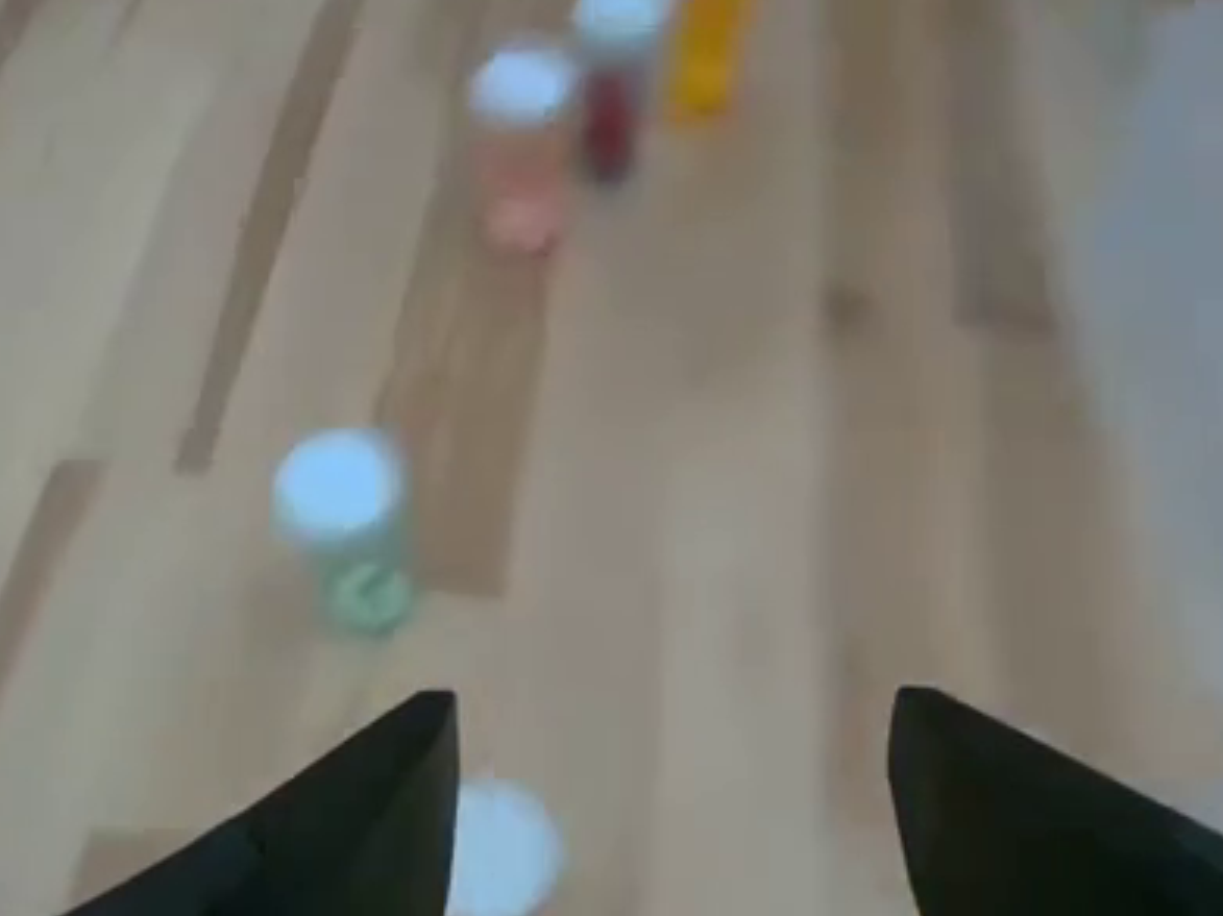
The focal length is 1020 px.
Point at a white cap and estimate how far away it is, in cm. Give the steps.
Pixel: (339, 483)
Opposite edges: (273, 487), (401, 487)
Size in pixels = 401 - 273 = 128 px
Physical size: about 2.8 cm
Depth = focal length * physical size / size in pixels = 1020 * 2.8 / 128 = 22.3 cm
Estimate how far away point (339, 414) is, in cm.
30.1
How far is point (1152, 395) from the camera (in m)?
0.316
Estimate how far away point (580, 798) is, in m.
0.252
